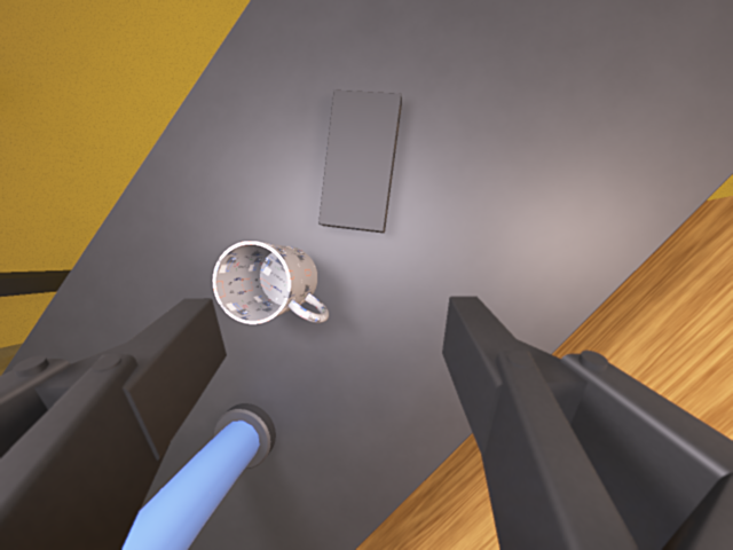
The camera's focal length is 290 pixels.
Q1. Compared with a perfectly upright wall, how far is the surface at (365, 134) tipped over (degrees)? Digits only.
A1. 90

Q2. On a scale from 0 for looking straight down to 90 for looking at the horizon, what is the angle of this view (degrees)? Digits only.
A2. 9

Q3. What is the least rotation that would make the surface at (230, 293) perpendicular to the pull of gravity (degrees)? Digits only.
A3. 89

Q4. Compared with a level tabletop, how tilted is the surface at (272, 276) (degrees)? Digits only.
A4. 0

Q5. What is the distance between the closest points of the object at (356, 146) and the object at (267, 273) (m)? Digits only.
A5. 0.045

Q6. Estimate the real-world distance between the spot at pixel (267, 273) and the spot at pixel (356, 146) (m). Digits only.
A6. 0.213

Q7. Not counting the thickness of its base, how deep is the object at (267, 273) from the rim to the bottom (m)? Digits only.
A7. 0.097

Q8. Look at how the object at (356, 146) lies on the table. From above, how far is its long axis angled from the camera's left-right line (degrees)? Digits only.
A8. 83

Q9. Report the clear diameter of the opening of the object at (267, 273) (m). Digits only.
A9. 0.085

